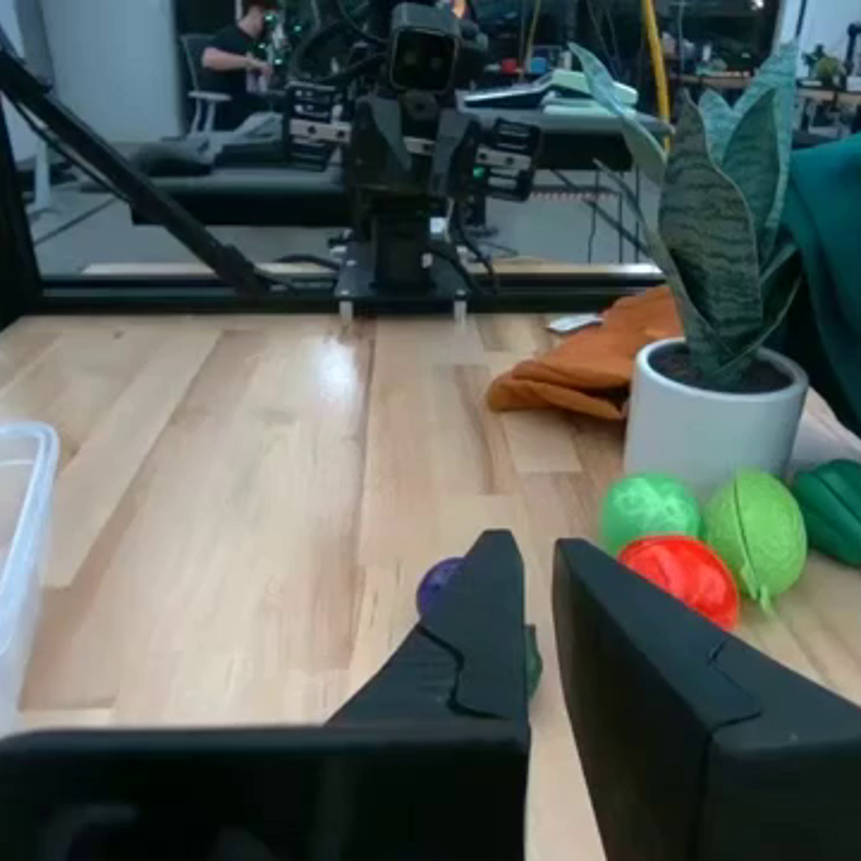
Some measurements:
- To centre the white pot @ x=701, y=434 by trimming the frame, which side should I trim, left or right?
= left
- If I tell the robot to shift its gripper leftward in the camera frame, will that help it reach the red toy tomato @ x=670, y=560?
= no
- As the camera sees it, are both 'the gripper isn't right of the red toy tomato @ x=670, y=560' and 'the red toy tomato @ x=670, y=560 isn't left of the gripper' true?
= yes
